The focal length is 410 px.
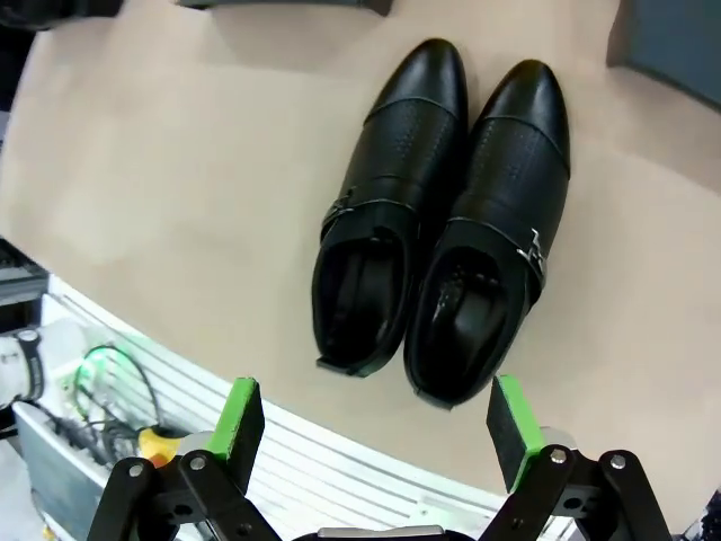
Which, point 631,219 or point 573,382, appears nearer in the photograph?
point 631,219

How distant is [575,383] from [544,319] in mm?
65

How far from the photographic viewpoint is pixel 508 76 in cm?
27.5

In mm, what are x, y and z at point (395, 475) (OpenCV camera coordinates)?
(46, 266, 506)

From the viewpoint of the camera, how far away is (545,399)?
31.7cm

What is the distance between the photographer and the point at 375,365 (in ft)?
0.873

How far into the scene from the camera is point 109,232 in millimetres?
440

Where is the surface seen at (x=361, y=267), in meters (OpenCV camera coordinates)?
(-0.001, -0.007, 0.277)

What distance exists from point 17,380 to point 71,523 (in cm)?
49.5

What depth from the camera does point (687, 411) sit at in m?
0.277

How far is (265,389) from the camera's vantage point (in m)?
0.392

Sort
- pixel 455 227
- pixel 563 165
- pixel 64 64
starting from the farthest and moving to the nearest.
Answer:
pixel 64 64
pixel 563 165
pixel 455 227

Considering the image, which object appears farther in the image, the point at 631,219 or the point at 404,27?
the point at 404,27

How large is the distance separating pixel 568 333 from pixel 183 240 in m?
0.385

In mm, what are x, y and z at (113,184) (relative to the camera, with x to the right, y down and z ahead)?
(-310, -117, 433)

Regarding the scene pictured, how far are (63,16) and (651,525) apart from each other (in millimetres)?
723

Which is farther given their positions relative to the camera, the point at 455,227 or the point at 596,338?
the point at 596,338

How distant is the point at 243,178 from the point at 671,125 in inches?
15.91

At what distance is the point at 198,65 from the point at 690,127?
500mm

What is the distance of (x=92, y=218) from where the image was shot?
449 millimetres

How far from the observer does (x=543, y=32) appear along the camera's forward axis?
0.948 ft

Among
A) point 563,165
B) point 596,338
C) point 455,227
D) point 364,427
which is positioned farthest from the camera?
point 364,427

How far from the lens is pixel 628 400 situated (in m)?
0.295
